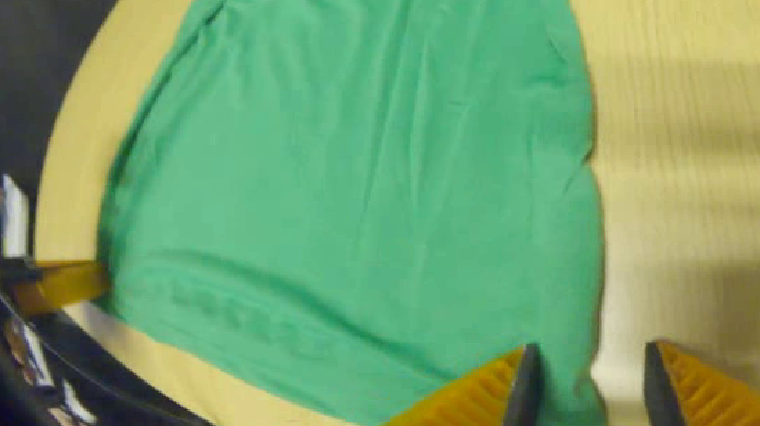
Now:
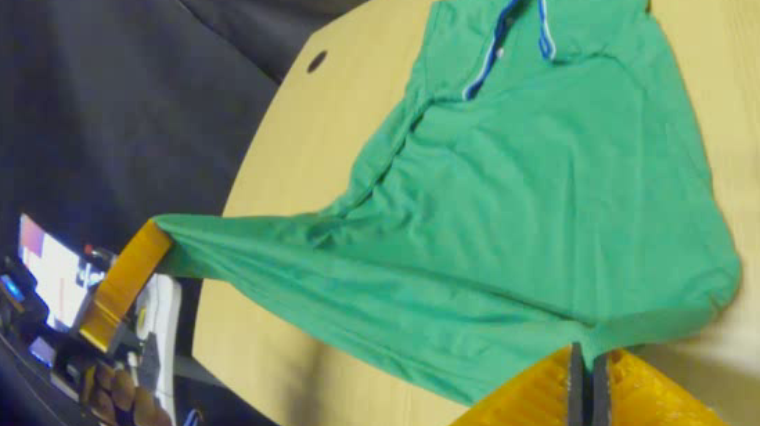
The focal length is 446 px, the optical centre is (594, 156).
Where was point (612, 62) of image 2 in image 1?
out of view
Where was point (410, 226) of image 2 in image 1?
[228, 65]
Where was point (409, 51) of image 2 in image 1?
out of view
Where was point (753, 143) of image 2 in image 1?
out of view
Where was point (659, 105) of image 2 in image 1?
out of view
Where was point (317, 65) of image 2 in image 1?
out of view
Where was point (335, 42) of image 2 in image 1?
out of view
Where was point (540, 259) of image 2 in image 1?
[355, 72]
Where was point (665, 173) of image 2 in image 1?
out of view
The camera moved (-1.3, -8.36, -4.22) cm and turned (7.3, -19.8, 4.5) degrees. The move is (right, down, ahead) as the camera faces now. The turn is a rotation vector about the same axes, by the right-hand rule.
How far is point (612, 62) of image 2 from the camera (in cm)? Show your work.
In image 1: out of view, so can't triangulate
Estimated depth ≈ 33.3 cm
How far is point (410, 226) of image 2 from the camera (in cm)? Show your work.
In image 1: (228, 65)
Lens distortion: too large to triangulate
Estimated depth ≈ 32.2 cm
